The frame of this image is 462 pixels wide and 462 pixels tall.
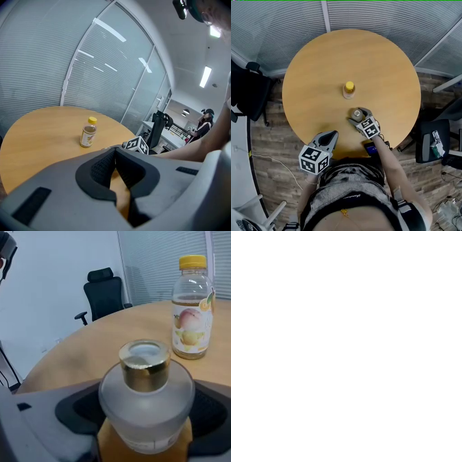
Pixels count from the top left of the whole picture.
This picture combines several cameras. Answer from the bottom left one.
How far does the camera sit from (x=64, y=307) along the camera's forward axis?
1380 millimetres

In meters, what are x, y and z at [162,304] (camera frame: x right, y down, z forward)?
(0.262, -0.240, 0.520)

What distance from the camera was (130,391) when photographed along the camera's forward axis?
80mm

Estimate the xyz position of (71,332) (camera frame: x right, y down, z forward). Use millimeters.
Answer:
(-657, -186, 1568)

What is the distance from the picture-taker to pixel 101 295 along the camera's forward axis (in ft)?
4.33

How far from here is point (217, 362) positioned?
0.13 meters

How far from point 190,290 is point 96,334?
0.33 meters

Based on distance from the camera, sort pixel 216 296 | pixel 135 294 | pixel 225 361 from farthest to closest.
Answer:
pixel 135 294
pixel 216 296
pixel 225 361

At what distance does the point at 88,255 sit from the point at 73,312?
2.668 ft

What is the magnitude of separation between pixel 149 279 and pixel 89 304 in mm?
934

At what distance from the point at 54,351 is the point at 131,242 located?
1259 mm

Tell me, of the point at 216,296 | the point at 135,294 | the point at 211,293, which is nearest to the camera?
the point at 211,293

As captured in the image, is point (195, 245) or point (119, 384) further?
point (195, 245)

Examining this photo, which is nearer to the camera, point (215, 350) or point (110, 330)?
point (215, 350)

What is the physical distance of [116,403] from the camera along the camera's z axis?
0.08 m

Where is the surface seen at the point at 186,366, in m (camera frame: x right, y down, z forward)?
(0.118, 0.039, 0.150)

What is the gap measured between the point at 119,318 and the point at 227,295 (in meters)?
0.68

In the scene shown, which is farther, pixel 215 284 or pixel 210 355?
pixel 215 284

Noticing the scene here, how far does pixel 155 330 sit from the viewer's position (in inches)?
11.39

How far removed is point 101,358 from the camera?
0.25 m

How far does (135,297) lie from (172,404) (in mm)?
1350

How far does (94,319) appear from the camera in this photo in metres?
1.46

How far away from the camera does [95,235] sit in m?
1.00
